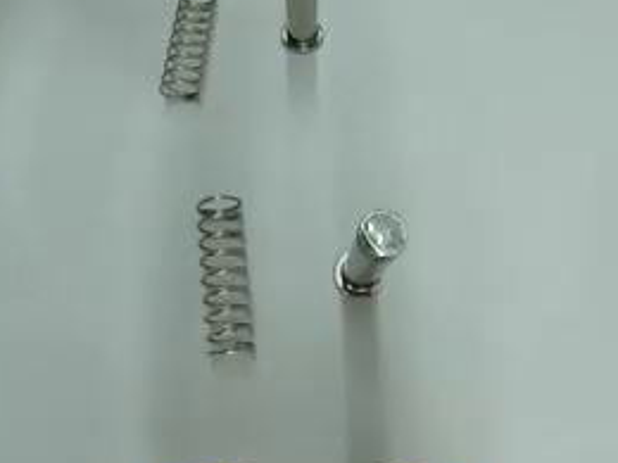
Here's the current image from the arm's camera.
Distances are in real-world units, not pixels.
the spot at (550,191) to the spot at (474,212) straight line - 0.034 metres
depth of the spot at (141,67) - 0.192 metres
the spot at (550,191) camera depth - 0.177 metres
d(the spot at (467,62), the spot at (141,67)) - 0.133 metres
the spot at (60,238) to the spot at (172,207) dist - 0.046 metres
the spot at (474,212) z distance from camera - 0.175 metres
sensor-to-spot at (172,207) distance - 0.176 metres
